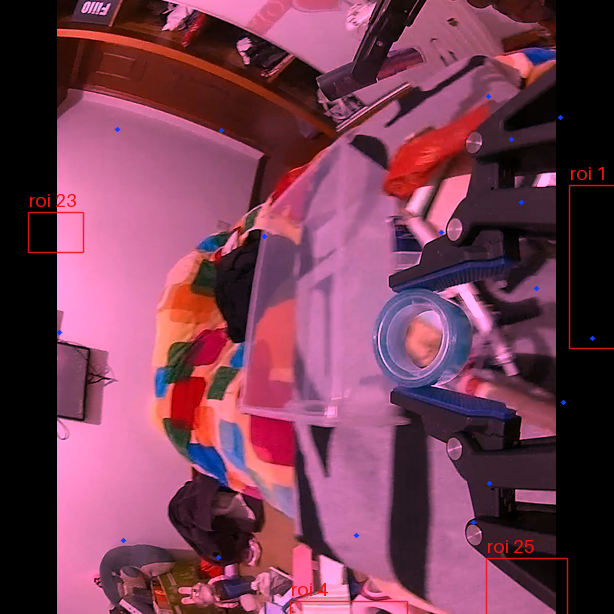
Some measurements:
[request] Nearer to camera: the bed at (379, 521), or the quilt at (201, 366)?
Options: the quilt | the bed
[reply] the bed
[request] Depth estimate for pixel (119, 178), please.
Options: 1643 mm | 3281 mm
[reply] 1643 mm
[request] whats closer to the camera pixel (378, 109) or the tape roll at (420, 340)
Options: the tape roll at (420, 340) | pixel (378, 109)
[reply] the tape roll at (420, 340)
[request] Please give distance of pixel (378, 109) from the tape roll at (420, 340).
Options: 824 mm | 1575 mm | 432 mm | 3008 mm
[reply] 1575 mm
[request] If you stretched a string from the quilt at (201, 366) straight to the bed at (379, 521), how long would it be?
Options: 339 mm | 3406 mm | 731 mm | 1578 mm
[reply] 731 mm
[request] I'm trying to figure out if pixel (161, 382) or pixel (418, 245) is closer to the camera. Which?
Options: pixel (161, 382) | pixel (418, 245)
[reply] pixel (418, 245)
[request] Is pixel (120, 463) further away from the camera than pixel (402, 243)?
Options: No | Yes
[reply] Yes
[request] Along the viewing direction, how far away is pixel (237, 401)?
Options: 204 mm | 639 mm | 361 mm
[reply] 639 mm
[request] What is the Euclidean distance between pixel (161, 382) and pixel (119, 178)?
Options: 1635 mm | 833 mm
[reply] 1635 mm
